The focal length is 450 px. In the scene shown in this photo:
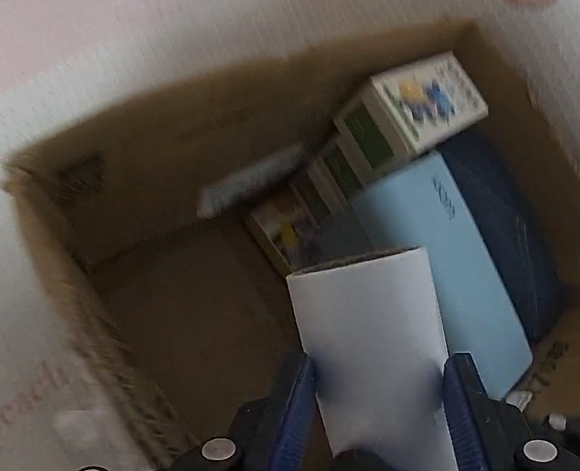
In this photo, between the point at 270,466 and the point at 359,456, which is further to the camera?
the point at 359,456

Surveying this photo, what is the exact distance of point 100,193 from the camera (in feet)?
0.612

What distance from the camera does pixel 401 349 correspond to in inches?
4.43

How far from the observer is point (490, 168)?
0.919 feet

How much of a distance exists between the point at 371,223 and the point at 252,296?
125 mm

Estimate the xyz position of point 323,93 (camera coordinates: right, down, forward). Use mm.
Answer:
(17, -79, 242)

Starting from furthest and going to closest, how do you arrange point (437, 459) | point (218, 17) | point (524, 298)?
point (218, 17)
point (524, 298)
point (437, 459)

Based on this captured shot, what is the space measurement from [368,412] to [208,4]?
41.1 cm

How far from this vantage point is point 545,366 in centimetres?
25.2

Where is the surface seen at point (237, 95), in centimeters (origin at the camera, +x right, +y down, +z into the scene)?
(-2.5, -6.1, 19.2)

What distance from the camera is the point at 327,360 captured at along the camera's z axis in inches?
4.67

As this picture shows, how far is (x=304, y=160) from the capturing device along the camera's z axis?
31.4 centimetres

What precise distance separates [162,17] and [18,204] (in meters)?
0.317

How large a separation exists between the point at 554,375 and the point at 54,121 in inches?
16.39

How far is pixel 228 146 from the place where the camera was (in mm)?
227

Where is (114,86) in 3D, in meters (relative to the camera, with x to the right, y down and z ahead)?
(-0.156, -0.127, 0.354)

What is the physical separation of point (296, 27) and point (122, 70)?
0.584 feet

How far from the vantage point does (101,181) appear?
179mm

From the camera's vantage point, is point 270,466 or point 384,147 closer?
point 270,466

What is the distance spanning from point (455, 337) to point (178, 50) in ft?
1.107

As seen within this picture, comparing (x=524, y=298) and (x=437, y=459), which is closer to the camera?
(x=437, y=459)

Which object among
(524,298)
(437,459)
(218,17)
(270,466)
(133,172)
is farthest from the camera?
(218,17)

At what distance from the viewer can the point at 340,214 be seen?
28.9cm
